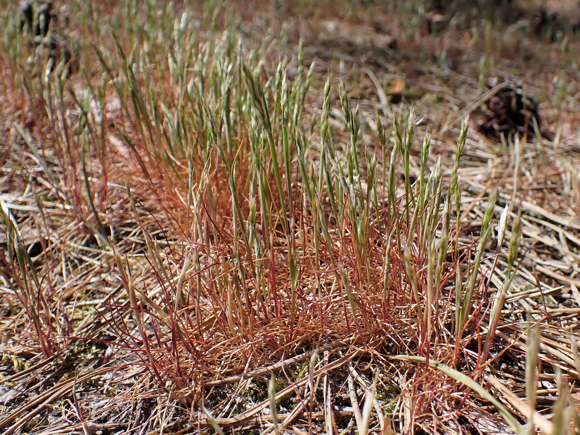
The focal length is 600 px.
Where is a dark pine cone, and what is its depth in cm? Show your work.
Location: (509, 112)
Endpoints: (481, 107), (539, 117)
Apparent span = sqrt((539 - 481)**2 + (117 - 107)**2) = 59 px
Real span ~ 4.0 cm
Depth = focal length * real span / apparent span = 600 * 4.0 / 59 = 40.7 cm
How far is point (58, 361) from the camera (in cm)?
24.6
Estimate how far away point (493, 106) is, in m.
0.411
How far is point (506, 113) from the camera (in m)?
0.406
